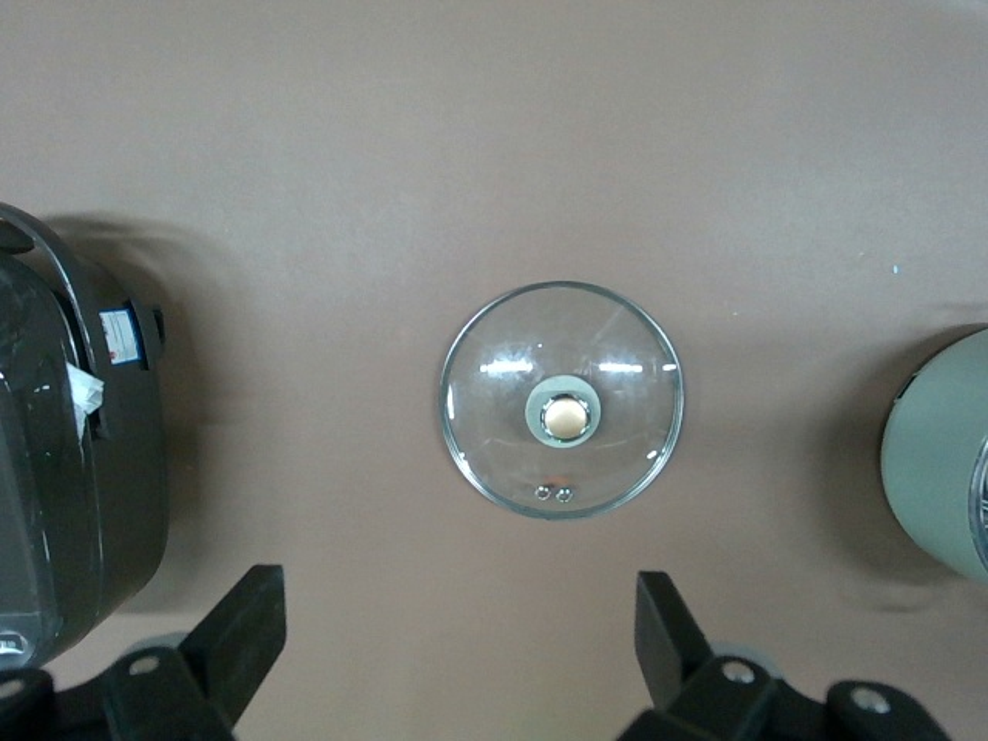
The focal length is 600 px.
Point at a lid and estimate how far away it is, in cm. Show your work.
Position in the image: (561, 389)
Opposite edges: (440, 399), (683, 399)
Span in pixels = 683 - 440 = 243 px
True span ≈ 24.0 cm
Distance from the camera = focal length · true span / span in pixels = 600 · 24.0 / 243 = 59.3 cm
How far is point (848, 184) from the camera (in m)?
0.56
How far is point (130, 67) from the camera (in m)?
0.56
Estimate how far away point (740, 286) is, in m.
0.57
